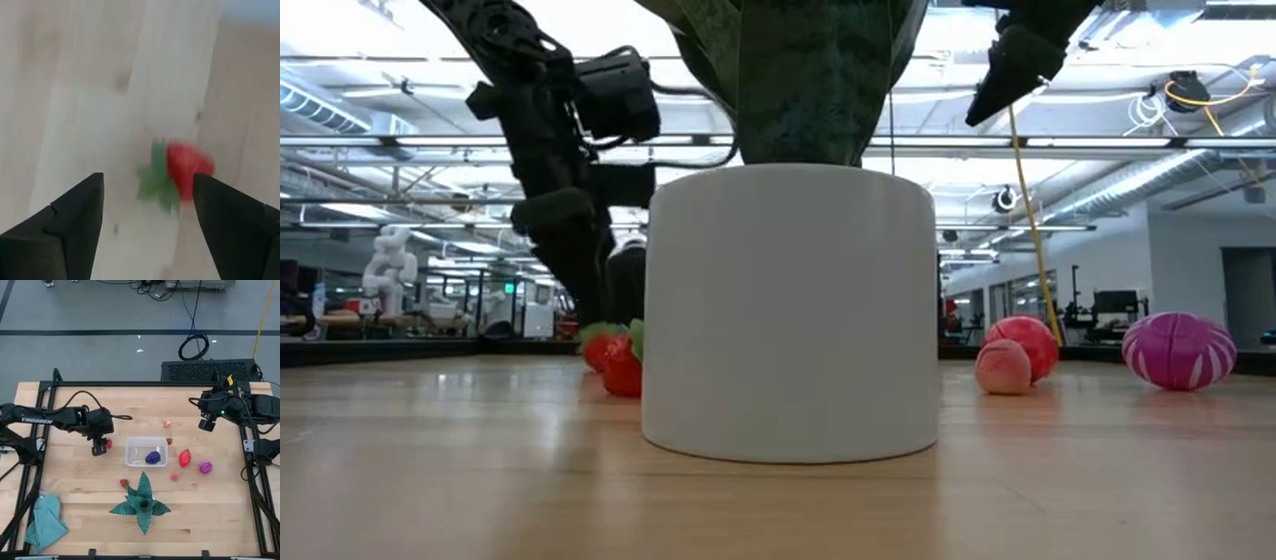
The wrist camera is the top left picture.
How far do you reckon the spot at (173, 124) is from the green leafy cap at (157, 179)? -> Straight line: 3.5 cm.
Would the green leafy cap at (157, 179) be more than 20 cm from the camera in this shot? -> No.
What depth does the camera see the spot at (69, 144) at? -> Depth: 15.5 cm.
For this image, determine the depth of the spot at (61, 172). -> About 15.5 cm.
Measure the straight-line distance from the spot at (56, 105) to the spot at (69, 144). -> Roughly 2.6 cm.
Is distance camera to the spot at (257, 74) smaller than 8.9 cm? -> No.
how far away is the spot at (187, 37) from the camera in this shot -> 15.6 cm.
